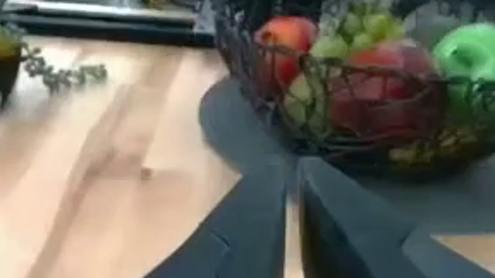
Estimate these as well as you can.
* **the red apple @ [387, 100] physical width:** 87 mm
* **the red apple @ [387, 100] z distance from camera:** 427 mm
